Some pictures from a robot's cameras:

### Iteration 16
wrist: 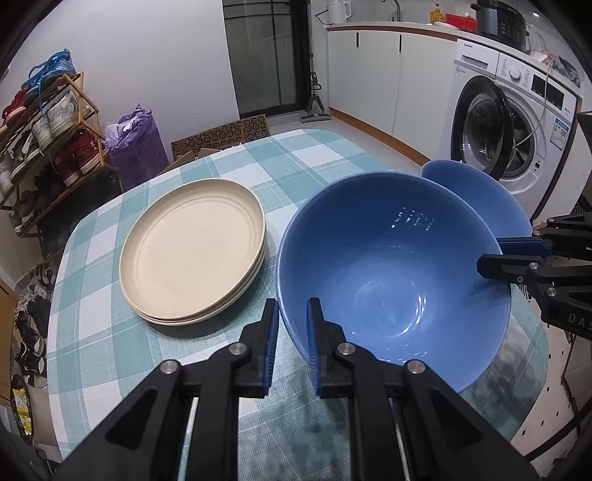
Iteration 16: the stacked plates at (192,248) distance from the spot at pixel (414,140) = 1.40 m

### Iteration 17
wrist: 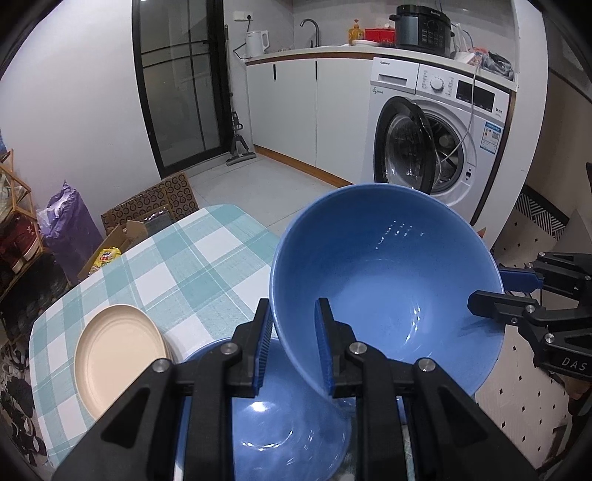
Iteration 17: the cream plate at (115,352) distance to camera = 0.24 m
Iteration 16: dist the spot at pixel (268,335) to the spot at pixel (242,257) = 0.16 m

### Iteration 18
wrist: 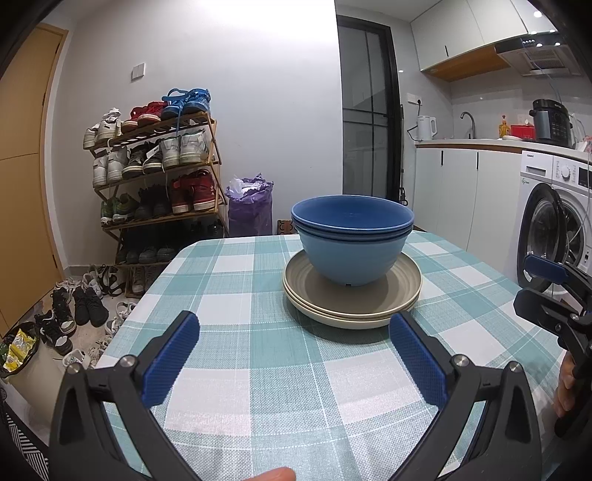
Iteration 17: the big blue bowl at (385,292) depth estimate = 0.19 m
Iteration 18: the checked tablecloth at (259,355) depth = 0.22 m
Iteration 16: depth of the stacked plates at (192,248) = 0.26 m
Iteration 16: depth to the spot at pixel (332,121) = 1.71 m
